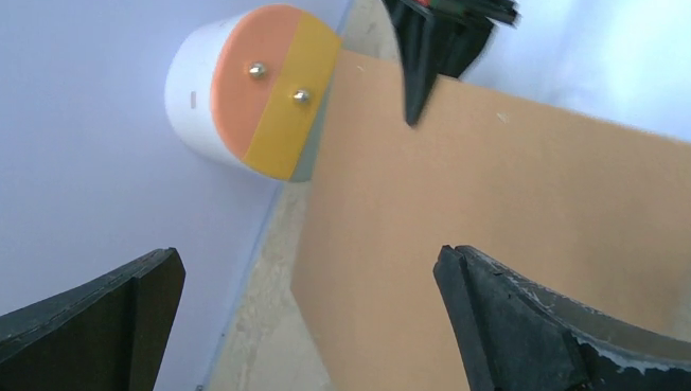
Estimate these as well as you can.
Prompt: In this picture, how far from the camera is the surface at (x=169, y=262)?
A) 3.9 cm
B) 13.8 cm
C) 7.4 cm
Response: B

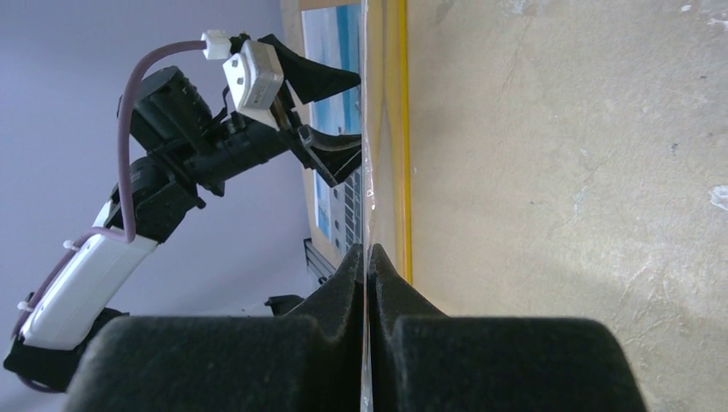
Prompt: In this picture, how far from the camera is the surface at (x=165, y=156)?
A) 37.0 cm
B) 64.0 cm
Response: A

